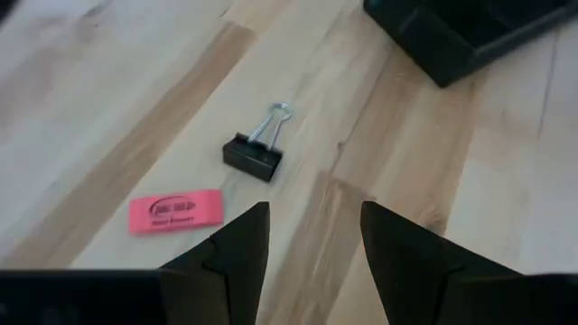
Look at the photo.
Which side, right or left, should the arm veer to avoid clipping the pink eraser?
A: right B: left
A
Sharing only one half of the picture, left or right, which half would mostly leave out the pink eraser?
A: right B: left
A
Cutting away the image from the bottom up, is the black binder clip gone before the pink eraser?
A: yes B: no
B
